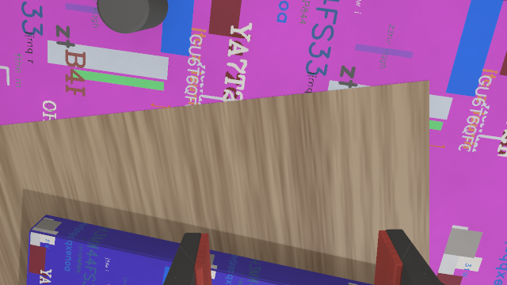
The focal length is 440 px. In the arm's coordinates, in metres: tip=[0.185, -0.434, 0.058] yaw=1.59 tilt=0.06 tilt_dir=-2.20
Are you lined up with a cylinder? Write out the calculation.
Cylinder: at (131, 14)
Where the gripper would land: (286, 136)
Gap right in the image ≈ -0.073 m
Gap up in the image ≈ 0.073 m
Image right, in the arm's axes = (cos(yaw), sin(yaw)) = (cos(1.59), sin(1.59)) = (-0.019, 1.000)
Image up, in the arm's axes = (-sin(yaw), cos(yaw)) = (-1.000, -0.019)
Move = gap right × image right + gap up × image up = -0.073 × (-0.019, 1.000) + 0.073 × (-1.000, -0.019) = (-0.072, -0.074) m
Target = tip + move = (0.185, -0.434) + (-0.072, -0.074) = (0.113, -0.508) m
Length of the move = √((-0.072)² + (-0.074)²) = 0.103 m
Lined up (within 0.02 m)? 0.103 ≥ 0.02, so no
